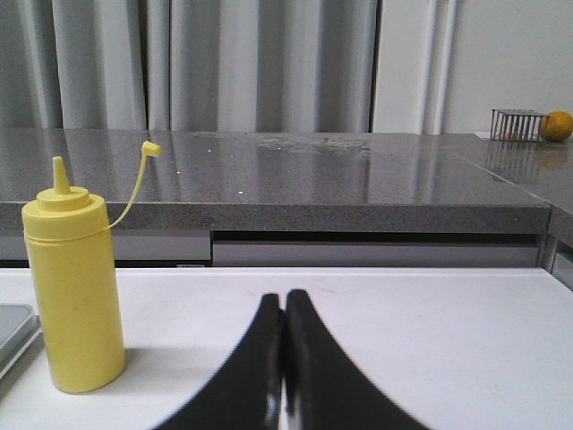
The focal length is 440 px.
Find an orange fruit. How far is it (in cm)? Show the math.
Position in the image: (556, 127)
Opposite edges: (556, 111), (556, 141)
Span in the image = 141 - 111 = 30 px
Real span: about 6.9 cm
Distance from the camera = focal length * real span / span in the image = 440 * 6.9 / 30 = 101.2 cm
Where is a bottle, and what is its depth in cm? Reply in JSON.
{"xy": [66, 221], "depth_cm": 31.9}
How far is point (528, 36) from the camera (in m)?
1.115
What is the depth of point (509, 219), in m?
0.595
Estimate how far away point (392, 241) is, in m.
0.627
